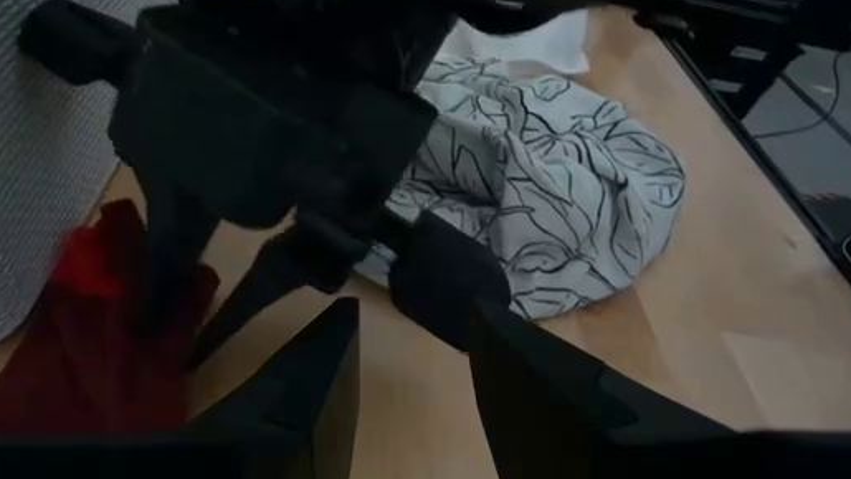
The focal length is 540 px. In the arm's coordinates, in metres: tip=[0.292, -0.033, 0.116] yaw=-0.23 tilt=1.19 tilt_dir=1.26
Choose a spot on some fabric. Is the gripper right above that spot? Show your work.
Fabric: pixel (90, 380)
Spot straight below the gripper: below the image
Gap right in the image ≈ -0.093 m
Gap up in the image ≈ 0.038 m
Image right, in the arm's axes = (cos(yaw), sin(yaw)) = (cos(-0.23), sin(-0.23)) = (0.974, -0.228)
Image up, in the arm's axes = (-sin(yaw), cos(yaw)) = (0.228, 0.974)
Move = gap right * image right + gap up * image up = -0.093 * (0.974, -0.228) + 0.038 * (0.228, 0.974) = (-0.082, 0.058) m
New position = tip + move = (0.292, -0.033) + (-0.082, 0.058) = (0.210, 0.025) m
Distance to move = sqrt((-0.082)^2 + 0.058^2) = 0.100 m
Lined up (within 0.02 m)? 0.100 >= 0.02, so no
